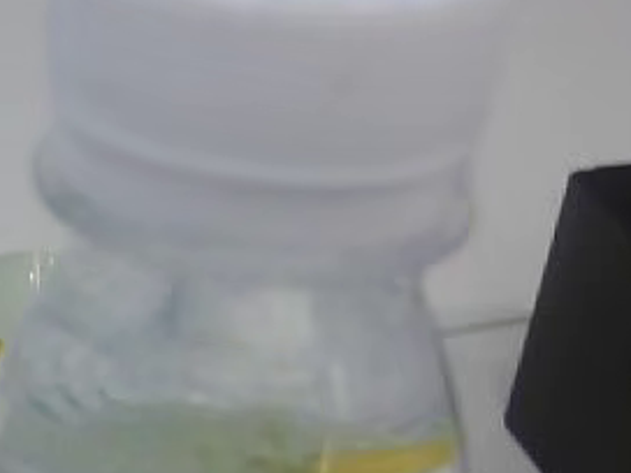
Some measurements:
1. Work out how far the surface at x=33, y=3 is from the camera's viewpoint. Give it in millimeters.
714
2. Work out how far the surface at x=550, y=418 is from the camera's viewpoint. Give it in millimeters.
397
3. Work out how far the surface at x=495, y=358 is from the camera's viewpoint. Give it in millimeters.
461
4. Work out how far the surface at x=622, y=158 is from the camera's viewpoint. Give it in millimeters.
613
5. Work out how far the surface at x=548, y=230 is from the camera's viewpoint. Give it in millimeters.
547
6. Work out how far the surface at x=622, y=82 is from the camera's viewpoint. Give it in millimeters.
692
